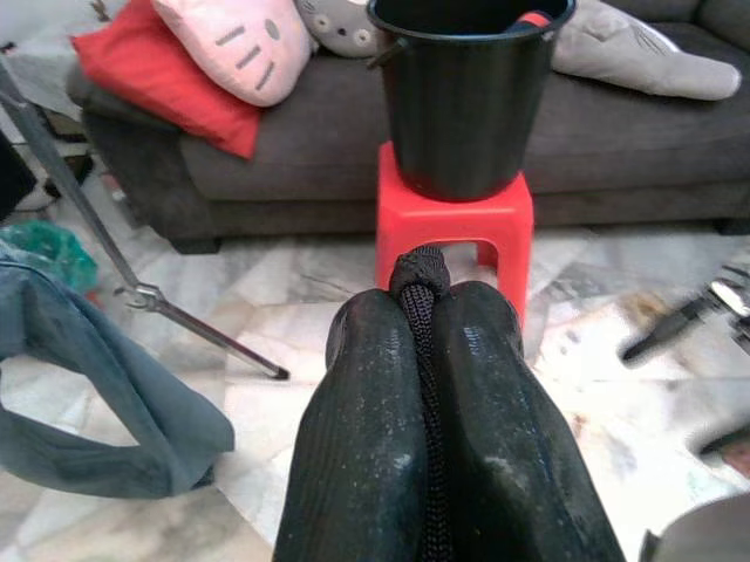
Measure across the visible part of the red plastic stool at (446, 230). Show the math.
Real size ≈ 28.0 cm
Edges: (378, 214), (530, 250)
Size in the image = √((530 − 378)² + (250 − 214)²) = 156 px
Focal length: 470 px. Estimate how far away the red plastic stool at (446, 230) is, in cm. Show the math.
Distance = focal length × real size / size in the image = 470 × 28.0 / 156 = 84.4 cm
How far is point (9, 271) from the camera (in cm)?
35.6
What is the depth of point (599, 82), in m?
0.971
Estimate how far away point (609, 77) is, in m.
0.930
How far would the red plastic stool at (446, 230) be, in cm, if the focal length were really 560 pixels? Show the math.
Distance = focal length × real size / size in the image = 560 × 28.0 / 156 = 100.5 cm
